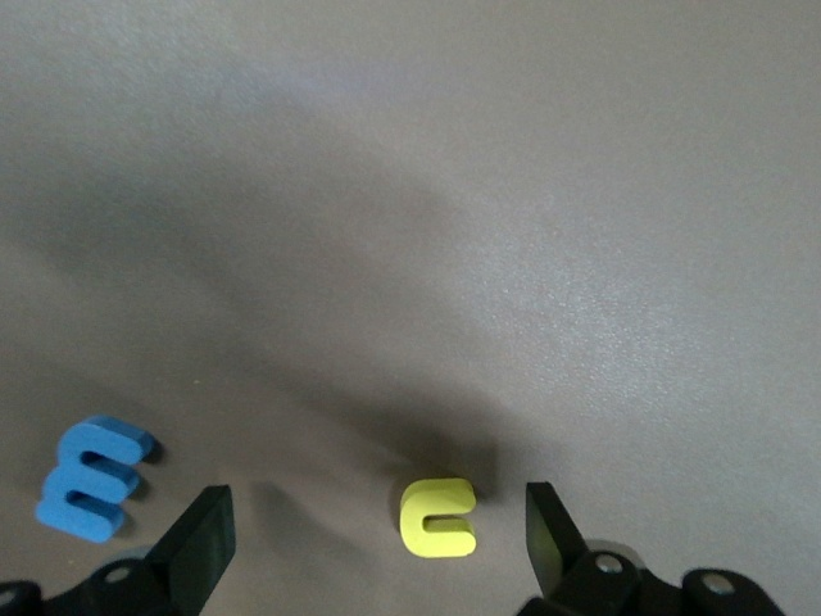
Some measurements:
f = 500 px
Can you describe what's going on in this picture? Two chunky letter-shaped pieces, one blue and one yellow, lie on a plain greyish surface. The black jaws of a gripper reach in from the bottom edge, with the yellow piece between them and the blue one off to the left. Soft shadows fall across the otherwise empty surface.
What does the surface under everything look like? It is a plain, greyish-beige surface with a slight sheen.
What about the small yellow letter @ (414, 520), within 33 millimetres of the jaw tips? Yes.
